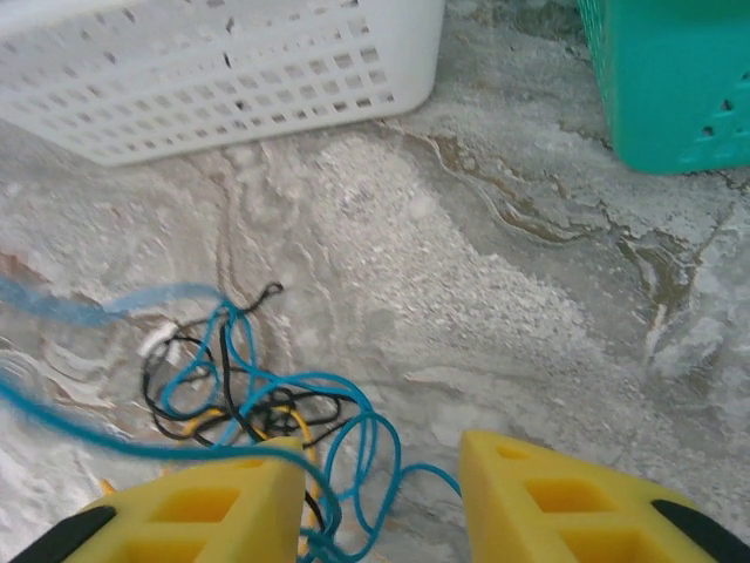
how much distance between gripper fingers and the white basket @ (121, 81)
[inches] 7.0
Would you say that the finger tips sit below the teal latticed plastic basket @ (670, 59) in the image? yes
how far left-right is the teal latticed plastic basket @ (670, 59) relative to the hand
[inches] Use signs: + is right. 2.9
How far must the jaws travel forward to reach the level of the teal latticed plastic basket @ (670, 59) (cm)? 5.9
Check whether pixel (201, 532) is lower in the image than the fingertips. yes
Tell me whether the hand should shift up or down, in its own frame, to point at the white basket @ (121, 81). up
